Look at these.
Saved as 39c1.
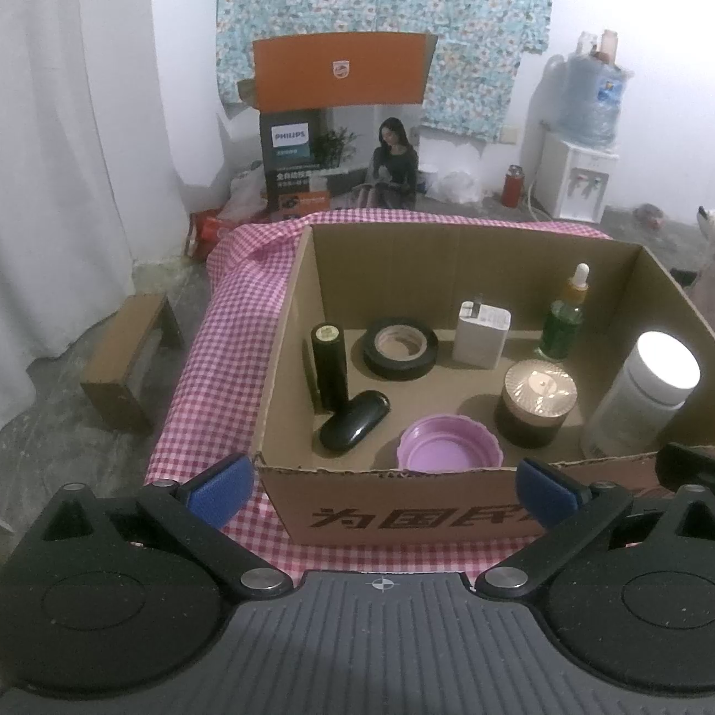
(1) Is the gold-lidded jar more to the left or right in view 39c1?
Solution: right
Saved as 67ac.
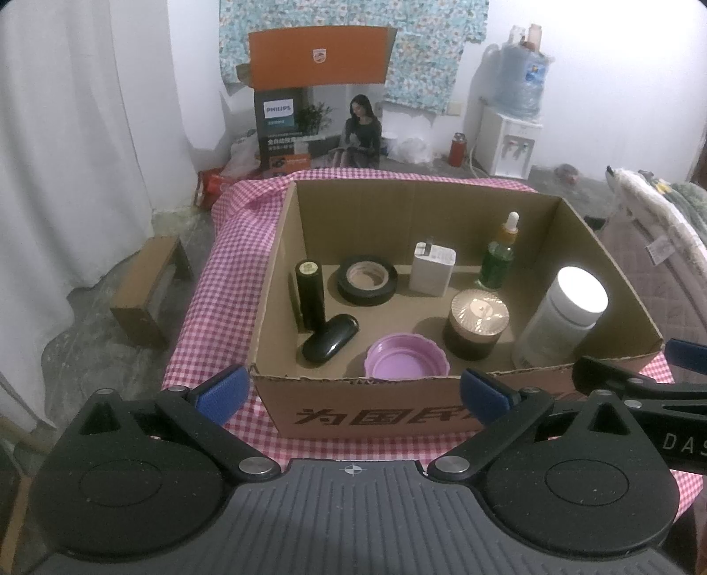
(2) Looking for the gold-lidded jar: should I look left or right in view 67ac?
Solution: right
